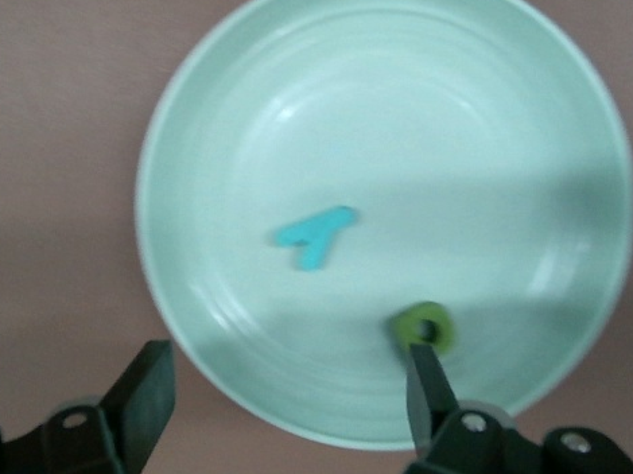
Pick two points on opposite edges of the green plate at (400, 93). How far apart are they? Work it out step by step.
Physical span ~ 19.9 cm
Edges: (147, 280), (621, 124)
Span in the image = sqrt((621 - 147)**2 + (280 - 124)**2) = 499 px
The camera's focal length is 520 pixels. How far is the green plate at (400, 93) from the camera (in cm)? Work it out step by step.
Depth = focal length * physical span / span in the image = 520 * 19.9 / 499 = 20.7 cm
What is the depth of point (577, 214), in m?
0.219
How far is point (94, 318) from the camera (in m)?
0.244
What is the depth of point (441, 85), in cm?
22.2
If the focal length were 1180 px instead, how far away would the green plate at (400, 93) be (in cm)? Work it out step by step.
Depth = focal length * physical span / span in the image = 1180 * 19.9 / 499 = 47.1 cm
